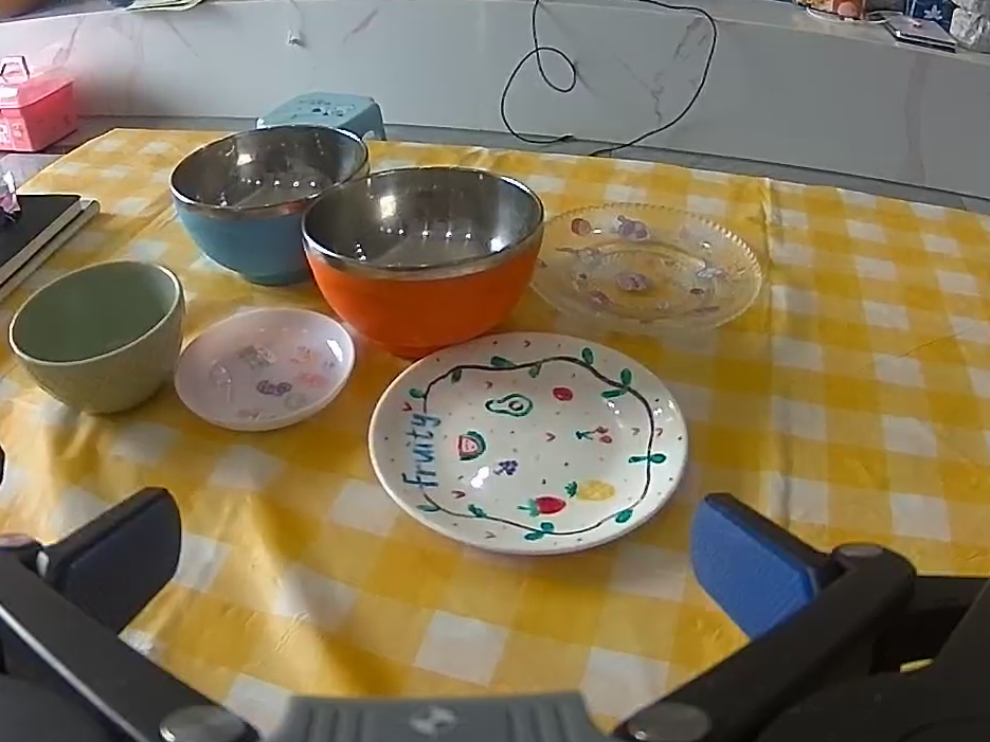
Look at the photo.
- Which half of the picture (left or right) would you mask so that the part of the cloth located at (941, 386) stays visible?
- left
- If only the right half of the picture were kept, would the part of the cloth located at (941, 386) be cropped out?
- no
